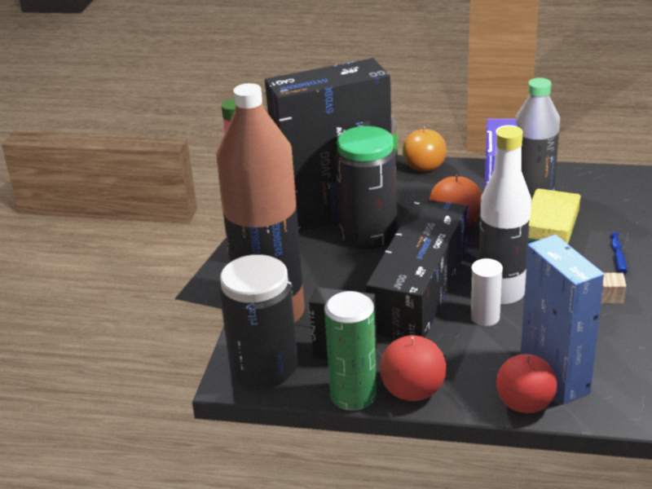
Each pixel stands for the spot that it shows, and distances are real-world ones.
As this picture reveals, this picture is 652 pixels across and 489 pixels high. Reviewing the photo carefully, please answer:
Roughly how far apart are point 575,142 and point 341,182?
1.857 metres

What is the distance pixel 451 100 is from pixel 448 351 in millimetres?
2205

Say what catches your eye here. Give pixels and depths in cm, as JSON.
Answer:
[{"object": "bottle", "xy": [539, 137], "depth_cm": 146.9}, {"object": "sponge", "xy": [552, 215], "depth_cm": 144.9}]

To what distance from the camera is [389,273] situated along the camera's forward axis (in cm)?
128.0

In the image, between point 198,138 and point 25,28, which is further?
point 25,28

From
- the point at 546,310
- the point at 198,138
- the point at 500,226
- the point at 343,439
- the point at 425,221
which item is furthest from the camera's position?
the point at 198,138

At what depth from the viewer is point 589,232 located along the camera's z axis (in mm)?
1463

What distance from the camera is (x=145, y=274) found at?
266.8cm

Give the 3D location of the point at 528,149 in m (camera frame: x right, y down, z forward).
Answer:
(0.285, -0.134, 1.484)

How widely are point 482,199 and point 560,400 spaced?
260 millimetres

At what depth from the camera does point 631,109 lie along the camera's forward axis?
3.261 meters

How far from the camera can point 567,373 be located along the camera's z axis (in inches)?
45.60

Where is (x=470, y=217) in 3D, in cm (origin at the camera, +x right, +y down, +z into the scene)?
(20.0, -3.8, 145.5)

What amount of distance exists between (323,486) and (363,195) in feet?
2.744

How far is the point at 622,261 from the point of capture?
1382 millimetres

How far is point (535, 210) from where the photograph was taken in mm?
1461

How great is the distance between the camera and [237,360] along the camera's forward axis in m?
1.216

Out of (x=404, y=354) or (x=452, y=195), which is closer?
(x=404, y=354)
